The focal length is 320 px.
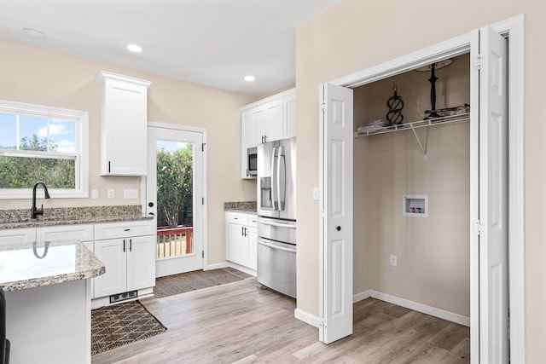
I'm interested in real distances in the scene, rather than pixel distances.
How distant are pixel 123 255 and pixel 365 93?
326cm

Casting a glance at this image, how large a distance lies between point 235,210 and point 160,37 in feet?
8.20

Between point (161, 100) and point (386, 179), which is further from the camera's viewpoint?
point (161, 100)

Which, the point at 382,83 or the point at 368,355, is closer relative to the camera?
the point at 368,355

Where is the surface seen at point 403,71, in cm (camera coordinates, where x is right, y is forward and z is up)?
(92, 224, 79)

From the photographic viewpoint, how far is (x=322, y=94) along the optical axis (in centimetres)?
249

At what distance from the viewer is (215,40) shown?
3.35 m

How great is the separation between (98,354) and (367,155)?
3.11m

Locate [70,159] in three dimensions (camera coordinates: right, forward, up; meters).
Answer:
(-2.39, 3.72, 0.26)

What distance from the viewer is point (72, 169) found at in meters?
3.74

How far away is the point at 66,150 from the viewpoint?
3.71 meters

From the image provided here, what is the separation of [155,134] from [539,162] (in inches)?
159

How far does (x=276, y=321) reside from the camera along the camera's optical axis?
293cm

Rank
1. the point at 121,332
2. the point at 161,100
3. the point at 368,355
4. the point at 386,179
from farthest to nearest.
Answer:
1. the point at 161,100
2. the point at 386,179
3. the point at 121,332
4. the point at 368,355

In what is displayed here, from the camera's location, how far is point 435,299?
303 cm

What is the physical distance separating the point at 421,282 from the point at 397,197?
88 centimetres

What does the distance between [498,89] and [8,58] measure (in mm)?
4397

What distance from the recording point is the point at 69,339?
1.42 metres

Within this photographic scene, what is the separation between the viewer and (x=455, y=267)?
114 inches

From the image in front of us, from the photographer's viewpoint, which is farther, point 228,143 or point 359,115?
point 228,143

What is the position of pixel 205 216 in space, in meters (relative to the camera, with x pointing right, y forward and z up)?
(-1.01, 4.72, -0.52)

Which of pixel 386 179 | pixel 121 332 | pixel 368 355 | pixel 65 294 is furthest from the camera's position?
pixel 386 179

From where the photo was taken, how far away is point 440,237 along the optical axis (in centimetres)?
300
